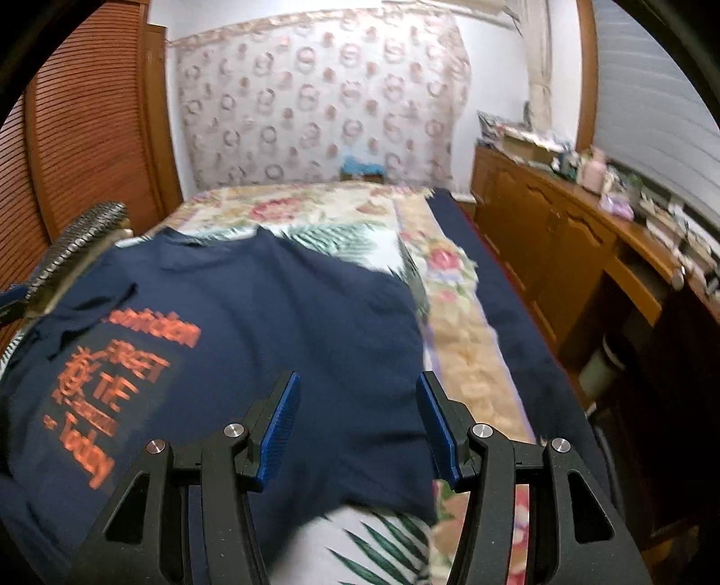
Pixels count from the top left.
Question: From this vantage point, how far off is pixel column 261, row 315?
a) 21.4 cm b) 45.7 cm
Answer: a)

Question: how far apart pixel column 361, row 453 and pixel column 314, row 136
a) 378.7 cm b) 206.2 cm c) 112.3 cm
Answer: b)

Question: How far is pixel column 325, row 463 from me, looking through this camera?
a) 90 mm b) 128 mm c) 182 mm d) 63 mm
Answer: b)

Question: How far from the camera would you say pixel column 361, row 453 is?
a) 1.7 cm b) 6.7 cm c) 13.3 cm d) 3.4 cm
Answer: c)

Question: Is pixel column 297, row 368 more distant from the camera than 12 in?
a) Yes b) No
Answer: b)

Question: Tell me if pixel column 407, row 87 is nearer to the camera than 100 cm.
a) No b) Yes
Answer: a)

